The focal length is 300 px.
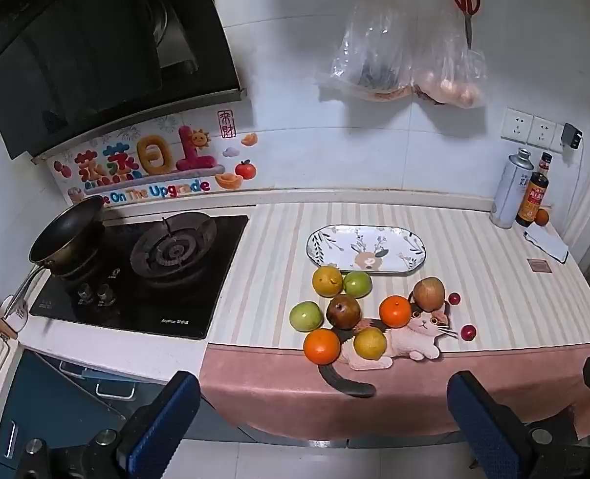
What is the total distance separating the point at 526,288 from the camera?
22.26 inches

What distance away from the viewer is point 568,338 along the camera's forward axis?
43.8cm

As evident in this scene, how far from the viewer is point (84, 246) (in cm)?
72.6

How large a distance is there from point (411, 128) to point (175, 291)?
2.342 ft

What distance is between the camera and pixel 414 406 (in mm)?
443

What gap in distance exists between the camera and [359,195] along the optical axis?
2.799 feet

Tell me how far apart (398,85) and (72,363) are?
39.88 inches

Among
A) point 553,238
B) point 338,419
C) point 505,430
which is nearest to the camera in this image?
point 505,430

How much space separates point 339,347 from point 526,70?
2.675ft

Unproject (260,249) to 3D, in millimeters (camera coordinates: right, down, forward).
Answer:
(-87, 25, 753)

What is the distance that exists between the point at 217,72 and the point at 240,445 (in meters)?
1.308

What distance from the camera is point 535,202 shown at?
26.63 inches

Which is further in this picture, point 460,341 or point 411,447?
point 411,447

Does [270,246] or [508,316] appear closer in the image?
[508,316]

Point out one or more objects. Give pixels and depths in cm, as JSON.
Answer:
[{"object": "dark brown fruit", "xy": [343, 311], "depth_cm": 52.3}, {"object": "brown pear", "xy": [428, 294], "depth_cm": 53.5}, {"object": "oval plate", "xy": [366, 249], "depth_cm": 70.6}, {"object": "green apple", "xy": [358, 284], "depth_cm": 57.9}, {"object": "counter", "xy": [492, 266], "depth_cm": 63.0}]

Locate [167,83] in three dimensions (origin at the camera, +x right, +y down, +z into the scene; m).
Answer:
(-0.306, -0.380, 0.598)

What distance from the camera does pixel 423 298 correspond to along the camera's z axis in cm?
54.0

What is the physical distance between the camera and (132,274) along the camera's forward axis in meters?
0.734
